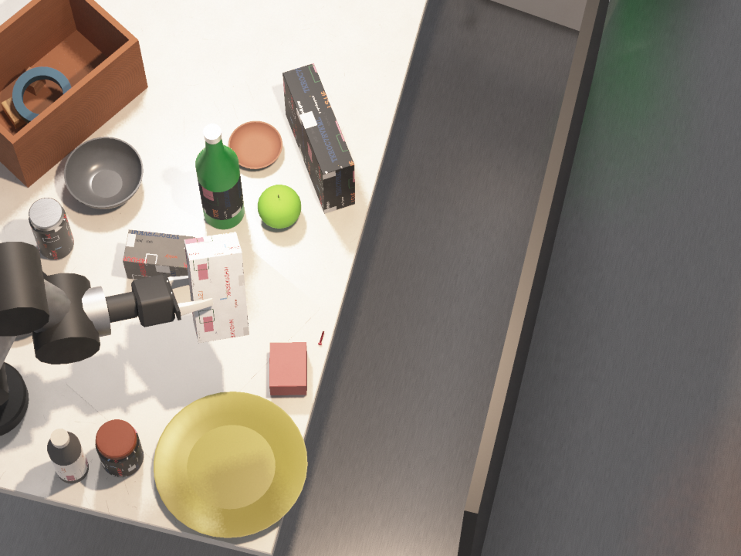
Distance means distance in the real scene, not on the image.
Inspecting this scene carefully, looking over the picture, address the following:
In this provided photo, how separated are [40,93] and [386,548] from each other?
1.296 meters

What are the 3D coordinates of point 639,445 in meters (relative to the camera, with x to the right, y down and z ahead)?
(0.603, 0.377, 4.354)

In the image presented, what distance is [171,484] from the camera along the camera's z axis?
3.319 m

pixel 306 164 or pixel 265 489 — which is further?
pixel 306 164

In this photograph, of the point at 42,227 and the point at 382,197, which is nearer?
the point at 42,227

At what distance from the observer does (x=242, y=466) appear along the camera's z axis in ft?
10.967

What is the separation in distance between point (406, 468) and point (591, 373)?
1.580ft

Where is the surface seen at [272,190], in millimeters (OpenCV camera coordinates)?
(-177, -158, 3490)

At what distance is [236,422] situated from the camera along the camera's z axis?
3374mm

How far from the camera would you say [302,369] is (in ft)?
11.069

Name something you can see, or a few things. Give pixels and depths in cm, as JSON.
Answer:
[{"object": "plate", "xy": [230, 464], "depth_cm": 334.4}, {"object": "bowl", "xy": [255, 144], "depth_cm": 360.2}]

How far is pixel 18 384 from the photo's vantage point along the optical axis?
11.062 ft

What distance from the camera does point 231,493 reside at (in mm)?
3322

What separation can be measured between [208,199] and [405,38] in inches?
21.51

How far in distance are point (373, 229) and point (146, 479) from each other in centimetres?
137.8

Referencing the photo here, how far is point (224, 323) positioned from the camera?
124.99 inches

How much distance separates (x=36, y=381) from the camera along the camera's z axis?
3.411 m

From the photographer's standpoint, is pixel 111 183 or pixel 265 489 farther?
pixel 111 183
